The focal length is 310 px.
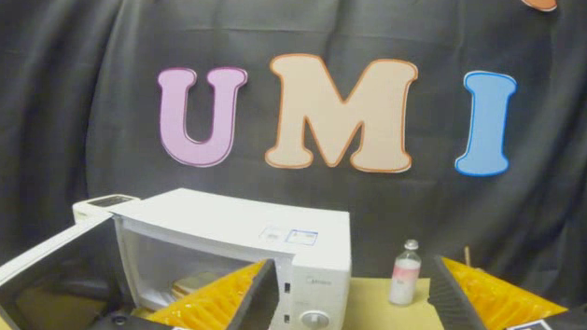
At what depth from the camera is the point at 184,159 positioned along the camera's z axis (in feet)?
2.624

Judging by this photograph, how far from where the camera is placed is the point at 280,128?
2.477 ft

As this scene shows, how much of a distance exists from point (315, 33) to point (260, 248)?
1.972ft

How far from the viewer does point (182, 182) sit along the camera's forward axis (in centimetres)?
81.3

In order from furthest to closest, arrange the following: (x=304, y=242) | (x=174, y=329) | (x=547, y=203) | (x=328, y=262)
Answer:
1. (x=547, y=203)
2. (x=304, y=242)
3. (x=328, y=262)
4. (x=174, y=329)

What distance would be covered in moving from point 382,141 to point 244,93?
1.256ft

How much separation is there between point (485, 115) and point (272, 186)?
0.604 m

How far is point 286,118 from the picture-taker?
748mm

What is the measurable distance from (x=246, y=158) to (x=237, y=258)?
393mm

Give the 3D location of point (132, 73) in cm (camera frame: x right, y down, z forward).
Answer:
(-49.8, -29.0, 76.7)

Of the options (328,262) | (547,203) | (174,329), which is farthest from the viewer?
(547,203)

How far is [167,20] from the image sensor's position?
2.513ft

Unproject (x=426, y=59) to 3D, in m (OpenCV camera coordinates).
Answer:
(0.330, -0.305, 0.658)

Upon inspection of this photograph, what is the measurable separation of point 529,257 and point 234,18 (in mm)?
1208

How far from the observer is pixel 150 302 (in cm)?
50.4

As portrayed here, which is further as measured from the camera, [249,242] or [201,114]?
[201,114]

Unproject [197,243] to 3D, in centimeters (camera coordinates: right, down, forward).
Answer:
(-15.6, 14.2, 44.5)

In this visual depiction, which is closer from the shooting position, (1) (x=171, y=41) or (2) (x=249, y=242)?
(2) (x=249, y=242)

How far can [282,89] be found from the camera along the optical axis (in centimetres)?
74.0

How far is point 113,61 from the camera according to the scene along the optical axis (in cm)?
75.7

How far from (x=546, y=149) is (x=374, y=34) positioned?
60.3cm

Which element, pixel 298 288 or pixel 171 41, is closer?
pixel 298 288

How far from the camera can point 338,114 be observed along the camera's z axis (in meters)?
0.723
